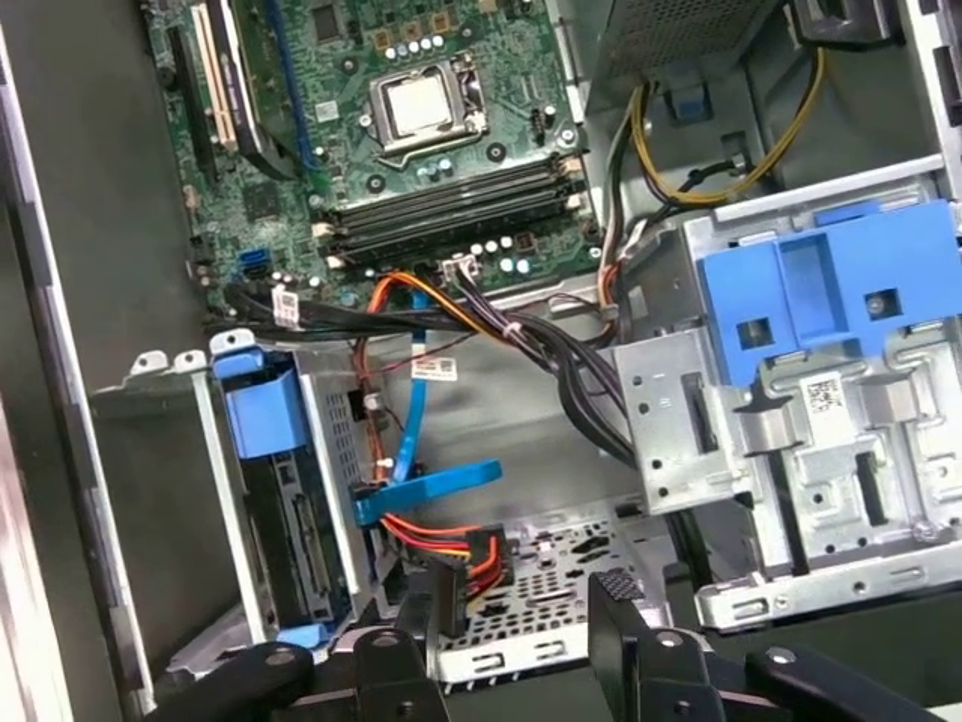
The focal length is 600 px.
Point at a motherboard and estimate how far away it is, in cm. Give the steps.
Pixel: (363, 139)
Endpoints: (177, 160), (577, 123)
Apparent span = sqrt((577 - 177)**2 + (160 - 123)**2) = 402 px
Real span ~ 25.0 cm
Distance from the camera = focal length * real span / apparent span = 600 * 25.0 / 402 = 37.3 cm
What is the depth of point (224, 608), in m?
0.305
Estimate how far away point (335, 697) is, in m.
0.098
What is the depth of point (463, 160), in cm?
36.1
